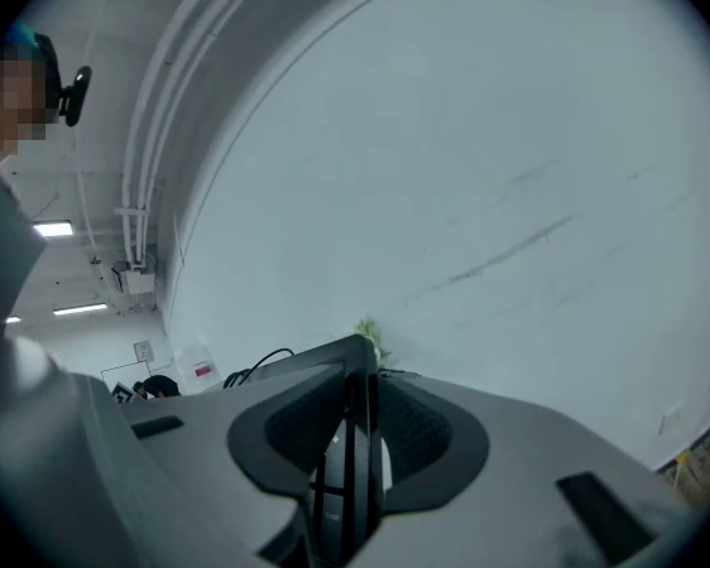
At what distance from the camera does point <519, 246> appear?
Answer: Close to 12.0in.
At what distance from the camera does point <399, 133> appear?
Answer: Close to 15.3in.
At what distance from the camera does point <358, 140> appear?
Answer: Close to 17.6in.
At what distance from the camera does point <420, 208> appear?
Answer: Close to 15.7in.
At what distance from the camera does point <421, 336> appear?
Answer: Close to 17.2in.
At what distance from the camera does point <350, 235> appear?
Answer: Close to 19.8in.
